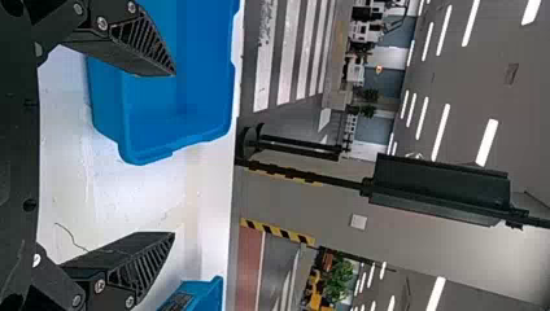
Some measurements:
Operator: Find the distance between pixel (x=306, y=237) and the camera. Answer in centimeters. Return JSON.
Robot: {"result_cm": 276.9}
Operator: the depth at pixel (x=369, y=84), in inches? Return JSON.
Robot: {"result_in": 394.6}
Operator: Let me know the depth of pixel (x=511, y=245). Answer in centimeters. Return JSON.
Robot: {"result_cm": 217.2}
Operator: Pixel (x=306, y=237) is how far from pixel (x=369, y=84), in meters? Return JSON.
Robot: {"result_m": 8.539}
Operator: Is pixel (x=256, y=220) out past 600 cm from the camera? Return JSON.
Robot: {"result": false}
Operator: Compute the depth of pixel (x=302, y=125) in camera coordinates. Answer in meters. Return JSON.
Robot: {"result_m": 5.132}
